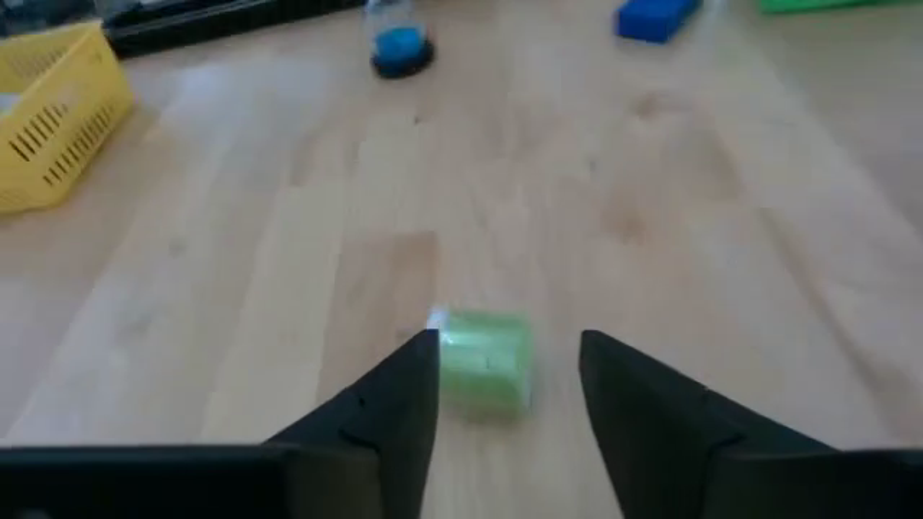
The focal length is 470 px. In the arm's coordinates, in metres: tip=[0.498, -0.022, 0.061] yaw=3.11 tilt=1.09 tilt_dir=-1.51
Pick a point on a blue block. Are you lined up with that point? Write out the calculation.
Blue block: pixel (658, 20)
Spot straight below the gripper: (529, 439)
Gap right in the picture ≈ 0.100 m
Gap up in the picture ≈ 0.230 m
Picture right, in the arm's axes = (cos(yaw), sin(yaw)) = (cos(3.11), sin(3.11)) = (-1.000, 0.032)
Picture up, in the arm's axes = (-sin(yaw), cos(yaw)) = (-0.032, -1.000)
Move = gap right * picture right + gap up * picture up = 0.100 * (-1.000, 0.032) + 0.230 * (-0.032, -1.000) = (-0.107, -0.227) m
New position = tip + move = (0.498, -0.022) + (-0.107, -0.227) = (0.391, -0.249) m
Distance to move = sqrt((-0.107)^2 + (-0.227)^2) = 0.251 m
Lined up (within 0.02 m)? 0.251 >= 0.02, so no
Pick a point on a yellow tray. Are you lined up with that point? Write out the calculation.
Yellow tray: pixel (62, 77)
Spot straight below the gripper: (529, 439)
Gap right in the picture ≈ -0.278 m
Gap up in the picture ≈ 0.234 m
Picture right, in the arm's axes = (cos(yaw), sin(yaw)) = (cos(3.11), sin(3.11)) = (-1.000, 0.032)
Picture up, in the arm's axes = (-sin(yaw), cos(yaw)) = (-0.032, -1.000)
Move = gap right * picture right + gap up * picture up = -0.278 * (-1.000, 0.032) + 0.234 * (-0.032, -1.000) = (0.271, -0.243) m
New position = tip + move = (0.498, -0.022) + (0.271, -0.243) = (0.769, -0.265) m
Distance to move = sqrt(0.271^2 + (-0.243)^2) = 0.364 m
Lined up (within 0.02 m)? 0.364 >= 0.02, so no
